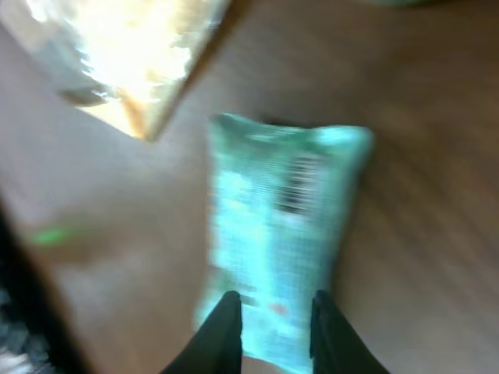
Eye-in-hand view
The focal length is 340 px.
Operator: How far is the teal pouch at pixel (286, 167) in front of your fingers, counting only the gripper's forward direction?
Robot: Looks like 2.0 in.
Operator: Give the two-axis move, ignoring depth, that centers the gripper on the teal pouch at pixel (286, 167).
Robot: That's 0.2 in right and 0.9 in up.
